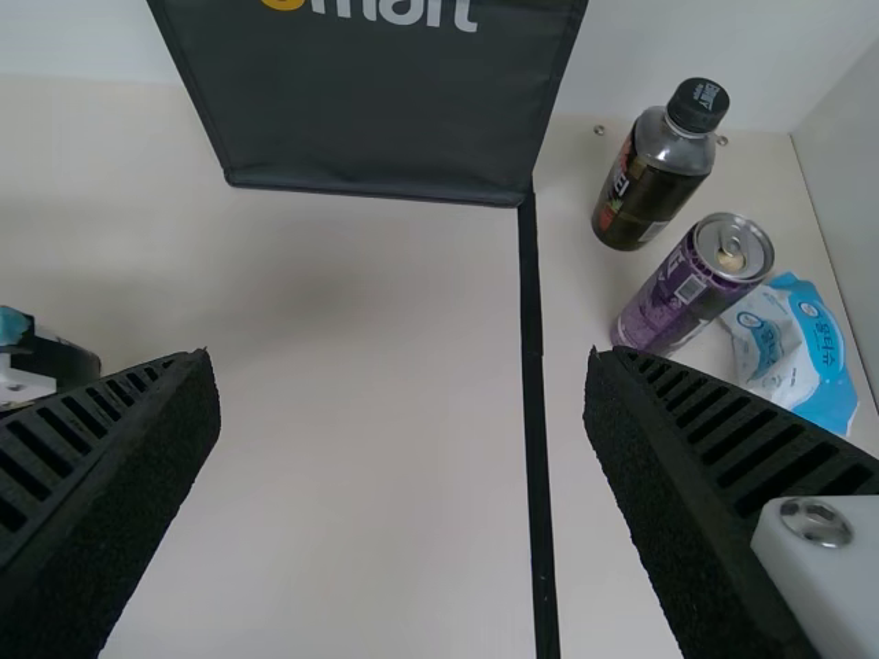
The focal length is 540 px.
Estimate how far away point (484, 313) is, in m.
0.488
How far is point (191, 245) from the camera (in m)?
0.496
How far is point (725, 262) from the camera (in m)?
0.351
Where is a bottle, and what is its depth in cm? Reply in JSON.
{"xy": [658, 172], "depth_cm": 43.0}
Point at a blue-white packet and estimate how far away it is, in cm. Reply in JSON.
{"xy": [797, 352], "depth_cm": 42.1}
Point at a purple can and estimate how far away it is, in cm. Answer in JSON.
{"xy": [688, 288], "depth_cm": 36.8}
